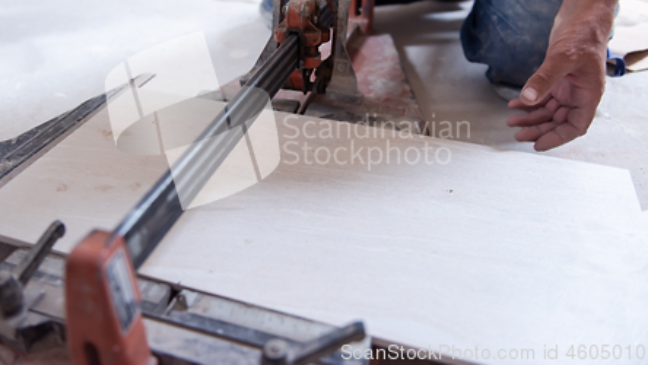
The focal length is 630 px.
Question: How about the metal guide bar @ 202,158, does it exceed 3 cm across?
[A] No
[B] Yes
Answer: [B] Yes

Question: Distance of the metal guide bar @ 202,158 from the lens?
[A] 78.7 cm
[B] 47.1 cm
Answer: [A] 78.7 cm

